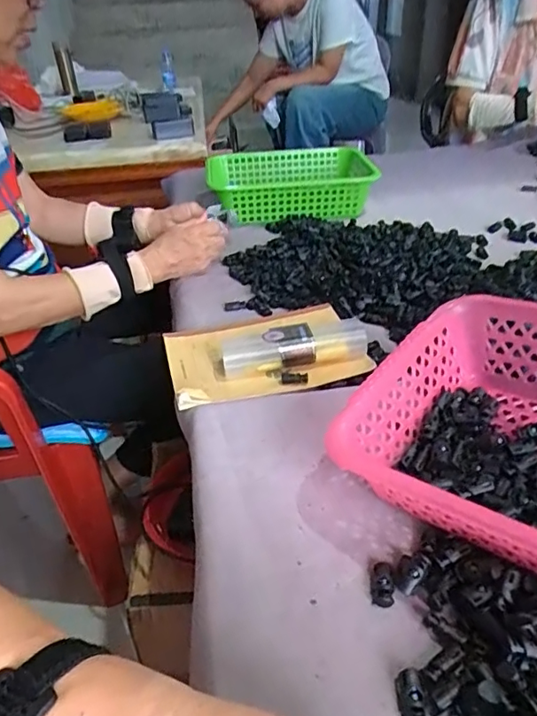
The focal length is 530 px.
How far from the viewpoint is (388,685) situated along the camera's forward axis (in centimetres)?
30.9

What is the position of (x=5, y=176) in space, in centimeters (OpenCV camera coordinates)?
(-37.7, -26.0, 76.7)

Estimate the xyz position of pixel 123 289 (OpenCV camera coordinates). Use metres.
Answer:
(-0.209, -0.099, 0.771)

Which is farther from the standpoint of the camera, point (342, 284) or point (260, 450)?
point (342, 284)

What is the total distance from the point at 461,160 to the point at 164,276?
0.822 metres

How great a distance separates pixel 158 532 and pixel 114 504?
0.397m

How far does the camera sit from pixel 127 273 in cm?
77.1

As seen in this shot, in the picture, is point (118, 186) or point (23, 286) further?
point (118, 186)

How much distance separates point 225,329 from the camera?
2.147 ft

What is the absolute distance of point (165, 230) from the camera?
821 millimetres

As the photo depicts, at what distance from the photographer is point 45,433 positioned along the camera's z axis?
0.781 m

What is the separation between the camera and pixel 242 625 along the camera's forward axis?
1.122 feet

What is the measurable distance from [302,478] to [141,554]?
314 mm

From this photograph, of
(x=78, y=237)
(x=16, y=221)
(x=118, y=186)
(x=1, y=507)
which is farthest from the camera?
(x=118, y=186)

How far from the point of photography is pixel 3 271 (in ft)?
2.144

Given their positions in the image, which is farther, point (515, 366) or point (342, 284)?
point (342, 284)

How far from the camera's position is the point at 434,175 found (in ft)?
3.831

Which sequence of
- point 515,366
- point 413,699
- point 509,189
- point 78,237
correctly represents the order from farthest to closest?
point 509,189 > point 78,237 > point 515,366 > point 413,699

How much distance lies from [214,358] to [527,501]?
355 mm

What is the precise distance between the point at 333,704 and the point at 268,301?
49.9 cm

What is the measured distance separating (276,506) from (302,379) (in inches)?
6.61

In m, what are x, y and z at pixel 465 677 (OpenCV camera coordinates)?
(0.107, 0.174, 0.291)

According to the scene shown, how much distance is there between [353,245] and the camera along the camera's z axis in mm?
763
